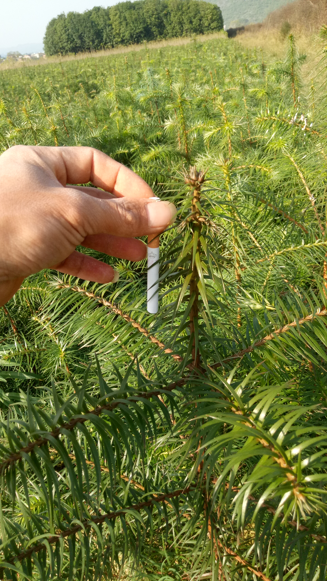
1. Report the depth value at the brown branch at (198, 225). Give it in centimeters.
33.2 cm
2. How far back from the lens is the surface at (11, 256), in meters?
0.493 m
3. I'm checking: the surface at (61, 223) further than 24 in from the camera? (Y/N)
N
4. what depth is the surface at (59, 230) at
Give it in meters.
0.477 m
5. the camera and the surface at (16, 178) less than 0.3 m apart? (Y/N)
N
